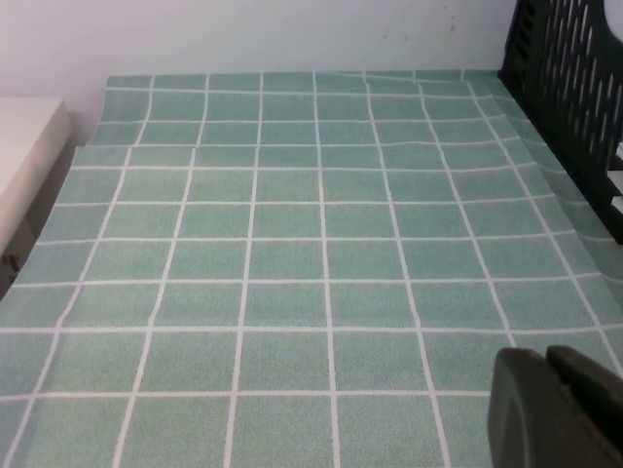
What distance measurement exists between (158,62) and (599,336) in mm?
432

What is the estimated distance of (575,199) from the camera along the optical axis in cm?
42.2

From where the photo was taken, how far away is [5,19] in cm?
51.2

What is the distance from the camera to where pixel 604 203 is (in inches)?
15.79

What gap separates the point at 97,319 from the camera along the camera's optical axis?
1.085 ft

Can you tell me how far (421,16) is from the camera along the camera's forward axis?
1.786 ft

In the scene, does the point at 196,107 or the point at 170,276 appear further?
the point at 196,107

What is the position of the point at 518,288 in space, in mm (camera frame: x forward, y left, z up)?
(353, -122, -29)

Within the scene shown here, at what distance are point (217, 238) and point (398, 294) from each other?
4.86 inches

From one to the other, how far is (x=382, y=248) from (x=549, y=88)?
21.6cm

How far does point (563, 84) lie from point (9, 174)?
420mm

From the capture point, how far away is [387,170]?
0.449 meters

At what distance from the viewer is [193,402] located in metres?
0.291

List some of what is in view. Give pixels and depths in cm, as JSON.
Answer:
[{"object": "pale block", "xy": [25, 161], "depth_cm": 45.4}, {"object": "holder", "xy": [574, 87], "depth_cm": 44.0}]

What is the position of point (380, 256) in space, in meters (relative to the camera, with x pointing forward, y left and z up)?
(0.374, -0.042, -0.011)

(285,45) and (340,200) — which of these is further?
(285,45)

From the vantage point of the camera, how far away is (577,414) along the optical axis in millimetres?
88

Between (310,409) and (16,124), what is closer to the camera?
(310,409)
